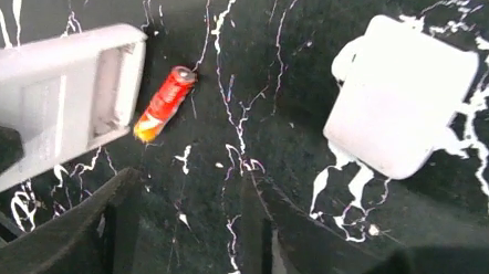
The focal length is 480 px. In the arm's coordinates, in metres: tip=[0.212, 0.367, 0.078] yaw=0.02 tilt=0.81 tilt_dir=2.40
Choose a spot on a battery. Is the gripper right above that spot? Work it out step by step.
Battery: at (168, 98)
Going straight down, the gripper lands at: (280, 126)
Offset right in the image ~ -0.048 m
Offset up in the image ~ 0.007 m
Image right, in the arm's axes = (cos(yaw), sin(yaw)) = (cos(0.02), sin(0.02)) = (1.000, 0.020)
Image up, in the arm's axes = (-sin(yaw), cos(yaw)) = (-0.020, 1.000)
Move = offset right * image right + offset up * image up = -0.048 * (1.000, 0.020) + 0.007 * (-0.020, 1.000) = (-0.048, 0.006) m
New position = tip + move = (0.212, 0.367) + (-0.048, 0.006) = (0.164, 0.373) m
Distance to move = sqrt((-0.048)**2 + 0.006**2) = 0.048 m
Lined up (within 0.02 m)? 0.048 >= 0.02, so no
